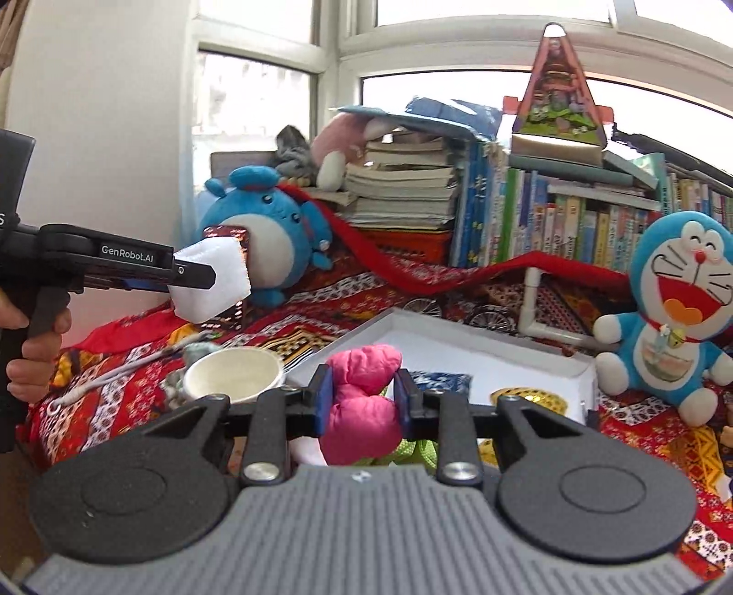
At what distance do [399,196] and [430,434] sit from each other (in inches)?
19.27

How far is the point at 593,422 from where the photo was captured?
0.807 ft

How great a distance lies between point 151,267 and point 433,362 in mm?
343

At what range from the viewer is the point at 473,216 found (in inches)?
20.57

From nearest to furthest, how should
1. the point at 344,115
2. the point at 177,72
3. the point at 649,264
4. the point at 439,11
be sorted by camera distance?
the point at 649,264
the point at 177,72
the point at 344,115
the point at 439,11

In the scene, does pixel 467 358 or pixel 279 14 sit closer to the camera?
pixel 467 358

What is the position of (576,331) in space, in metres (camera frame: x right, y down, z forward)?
(0.351, 0.065, 0.478)

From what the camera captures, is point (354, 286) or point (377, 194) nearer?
point (377, 194)

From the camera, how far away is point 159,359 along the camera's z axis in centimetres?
40.2

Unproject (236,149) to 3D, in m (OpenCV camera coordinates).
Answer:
(-0.259, -0.293, 0.630)

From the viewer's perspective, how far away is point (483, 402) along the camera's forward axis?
0.34 metres

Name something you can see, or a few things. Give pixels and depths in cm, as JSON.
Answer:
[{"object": "white tray", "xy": [458, 341], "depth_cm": 45.4}, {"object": "pink soft toy", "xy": [362, 412], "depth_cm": 11.4}, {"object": "patterned cloth", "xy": [320, 311], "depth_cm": 57.6}]

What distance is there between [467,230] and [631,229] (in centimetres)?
28.9

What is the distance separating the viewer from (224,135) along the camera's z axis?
1.949 ft

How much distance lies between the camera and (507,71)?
1.946 feet

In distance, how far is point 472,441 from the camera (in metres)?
0.07

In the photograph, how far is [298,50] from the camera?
0.66 metres

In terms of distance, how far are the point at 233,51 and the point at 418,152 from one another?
1.429 ft
